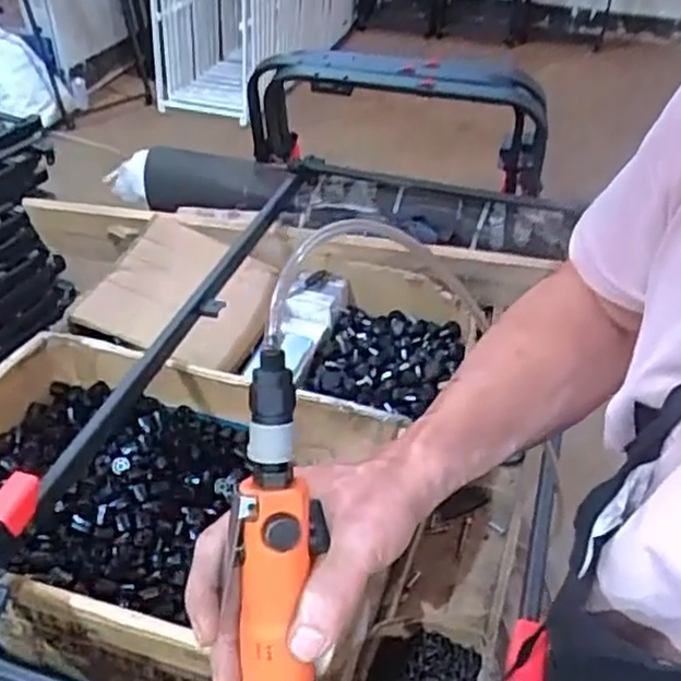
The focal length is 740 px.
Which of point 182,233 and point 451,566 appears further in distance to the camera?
point 182,233

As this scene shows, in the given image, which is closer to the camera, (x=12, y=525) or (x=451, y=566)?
(x=12, y=525)

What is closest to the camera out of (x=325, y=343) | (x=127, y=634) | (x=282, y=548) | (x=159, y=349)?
(x=282, y=548)

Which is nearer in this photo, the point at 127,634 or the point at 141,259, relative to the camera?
the point at 127,634

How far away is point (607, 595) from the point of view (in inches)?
14.85

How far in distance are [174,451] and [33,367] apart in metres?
0.231

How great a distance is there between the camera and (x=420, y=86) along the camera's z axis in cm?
115.8

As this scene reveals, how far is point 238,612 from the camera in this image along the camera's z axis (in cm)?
40.8

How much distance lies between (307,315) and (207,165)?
435 millimetres

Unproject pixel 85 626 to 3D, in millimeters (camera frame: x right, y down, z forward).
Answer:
(-238, 267, 692)

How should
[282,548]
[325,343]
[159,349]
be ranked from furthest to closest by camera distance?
[325,343], [159,349], [282,548]

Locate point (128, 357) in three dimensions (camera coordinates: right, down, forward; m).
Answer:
(-0.290, 0.023, 1.014)

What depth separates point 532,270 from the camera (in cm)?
118.1

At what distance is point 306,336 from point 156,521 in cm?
37.6

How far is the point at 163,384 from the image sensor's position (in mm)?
977

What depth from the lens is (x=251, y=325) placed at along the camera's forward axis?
1151mm

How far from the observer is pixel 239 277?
1.156 meters

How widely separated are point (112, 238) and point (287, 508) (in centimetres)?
106.9

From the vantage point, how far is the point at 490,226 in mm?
1194

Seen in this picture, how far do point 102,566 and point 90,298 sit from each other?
1.424ft

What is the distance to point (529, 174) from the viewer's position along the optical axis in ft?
4.081

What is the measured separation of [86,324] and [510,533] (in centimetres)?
67.7

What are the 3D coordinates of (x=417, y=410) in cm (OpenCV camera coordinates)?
(10.9, 10.0, 104.9)
